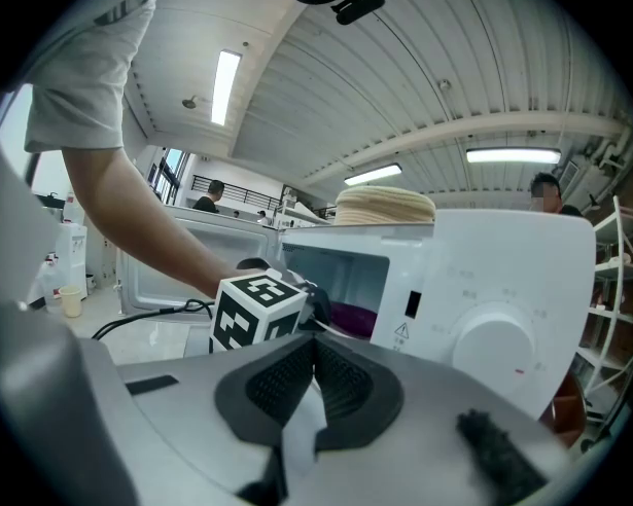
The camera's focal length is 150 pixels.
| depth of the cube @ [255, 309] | 0.1 m |
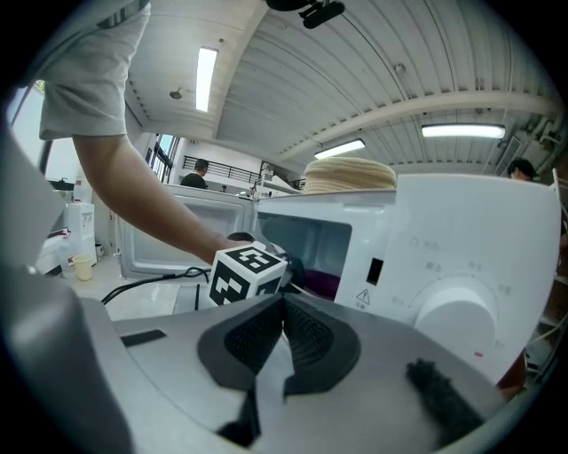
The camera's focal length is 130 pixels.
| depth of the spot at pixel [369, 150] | 2.3 m |
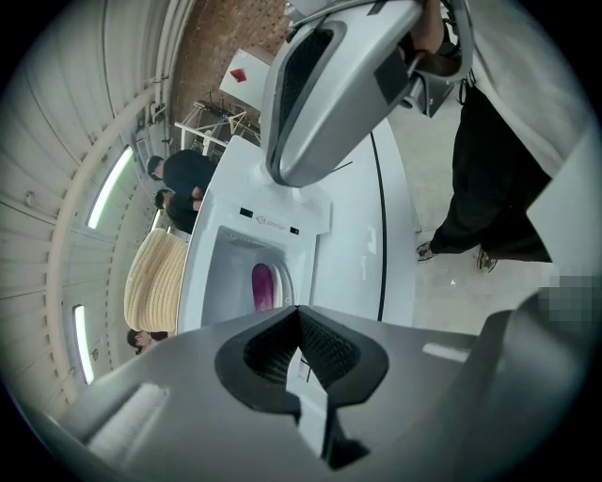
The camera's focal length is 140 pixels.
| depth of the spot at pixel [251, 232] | 0.2 m |
